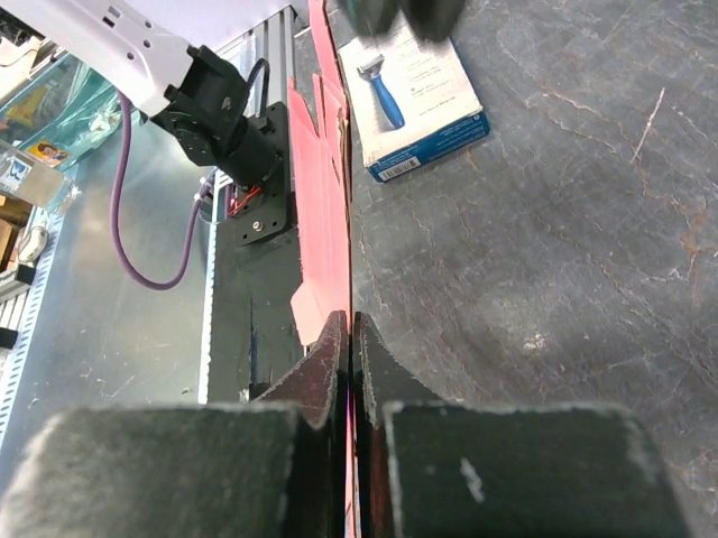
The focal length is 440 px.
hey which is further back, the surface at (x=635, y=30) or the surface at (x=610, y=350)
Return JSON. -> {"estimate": "surface at (x=635, y=30)"}
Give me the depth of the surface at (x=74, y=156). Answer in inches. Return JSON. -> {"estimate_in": 30.3}
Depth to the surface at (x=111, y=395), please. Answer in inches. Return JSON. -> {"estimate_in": 19.4}
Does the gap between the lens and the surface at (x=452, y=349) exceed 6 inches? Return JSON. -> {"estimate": true}
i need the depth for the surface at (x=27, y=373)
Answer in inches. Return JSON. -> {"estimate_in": 23.4}
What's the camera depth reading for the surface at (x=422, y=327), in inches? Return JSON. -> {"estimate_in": 13.8}
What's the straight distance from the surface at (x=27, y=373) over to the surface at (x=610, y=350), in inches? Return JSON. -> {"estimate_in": 27.5}
